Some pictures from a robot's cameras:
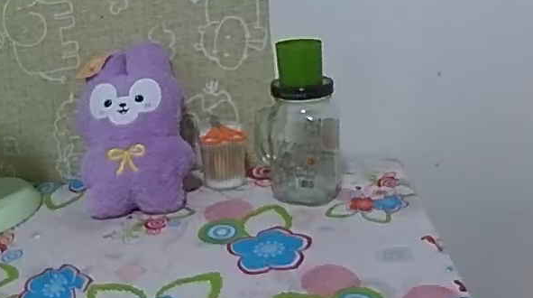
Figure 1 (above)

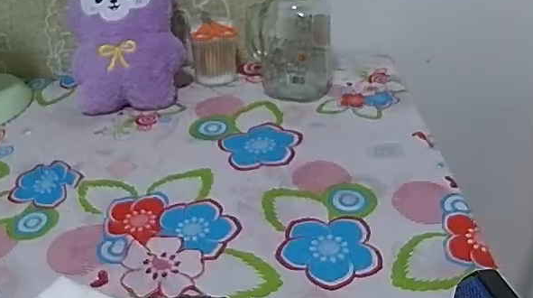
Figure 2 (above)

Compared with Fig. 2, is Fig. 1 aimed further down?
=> no
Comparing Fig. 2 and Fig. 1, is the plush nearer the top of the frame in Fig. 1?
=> no
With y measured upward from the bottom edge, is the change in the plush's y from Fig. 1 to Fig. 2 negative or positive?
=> positive
